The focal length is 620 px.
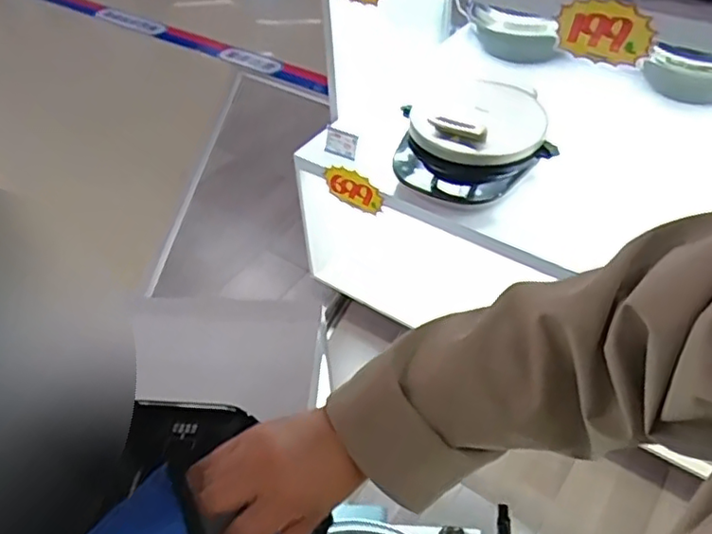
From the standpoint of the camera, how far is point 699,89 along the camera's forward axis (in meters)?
1.470

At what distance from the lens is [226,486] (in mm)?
385

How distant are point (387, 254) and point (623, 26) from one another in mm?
729

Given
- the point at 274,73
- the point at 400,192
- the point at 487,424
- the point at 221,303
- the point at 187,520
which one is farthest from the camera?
the point at 274,73

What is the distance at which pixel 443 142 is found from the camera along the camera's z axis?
1.338 m

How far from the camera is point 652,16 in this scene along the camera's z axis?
1.047m

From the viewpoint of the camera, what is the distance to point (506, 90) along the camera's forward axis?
143.7 cm

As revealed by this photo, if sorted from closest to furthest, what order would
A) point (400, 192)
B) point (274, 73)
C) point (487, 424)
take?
point (487, 424) < point (400, 192) < point (274, 73)

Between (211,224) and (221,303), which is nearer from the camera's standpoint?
(221,303)

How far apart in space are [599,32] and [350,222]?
0.709 m

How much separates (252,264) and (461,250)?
84.6cm

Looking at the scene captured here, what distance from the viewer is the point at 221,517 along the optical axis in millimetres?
369

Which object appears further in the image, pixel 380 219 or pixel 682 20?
pixel 380 219

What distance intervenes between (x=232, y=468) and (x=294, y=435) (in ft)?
0.144

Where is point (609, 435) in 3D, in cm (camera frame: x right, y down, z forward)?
(15.1, 10.0, 37.0)

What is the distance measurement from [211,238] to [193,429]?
162.5cm

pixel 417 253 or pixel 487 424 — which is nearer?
pixel 487 424

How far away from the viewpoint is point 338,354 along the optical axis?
1.858 meters

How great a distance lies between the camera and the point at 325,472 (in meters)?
0.400

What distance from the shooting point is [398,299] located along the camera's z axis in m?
1.665

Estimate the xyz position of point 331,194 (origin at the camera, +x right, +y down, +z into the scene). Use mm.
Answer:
(-60, -179, 1538)

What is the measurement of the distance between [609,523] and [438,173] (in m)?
0.875

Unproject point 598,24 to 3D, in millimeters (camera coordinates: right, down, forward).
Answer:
(429, -429, 1098)
